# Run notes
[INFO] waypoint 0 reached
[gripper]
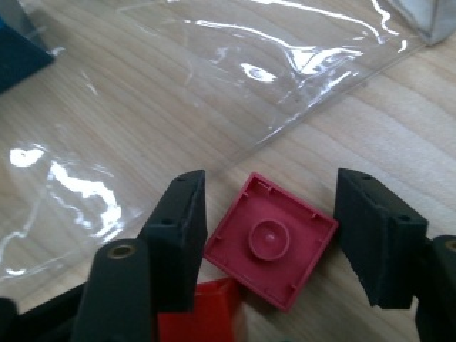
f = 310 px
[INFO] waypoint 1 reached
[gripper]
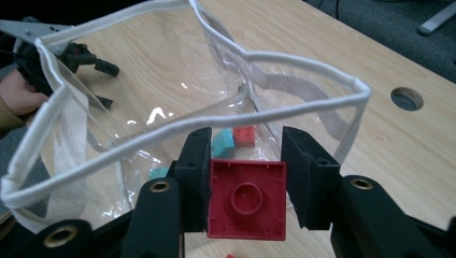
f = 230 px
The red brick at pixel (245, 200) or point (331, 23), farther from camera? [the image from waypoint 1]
point (331, 23)
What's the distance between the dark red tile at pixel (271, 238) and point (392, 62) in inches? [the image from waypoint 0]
3.2
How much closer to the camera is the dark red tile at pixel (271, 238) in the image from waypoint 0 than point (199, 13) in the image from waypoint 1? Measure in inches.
4.3
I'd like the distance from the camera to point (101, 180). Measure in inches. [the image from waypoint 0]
4.8
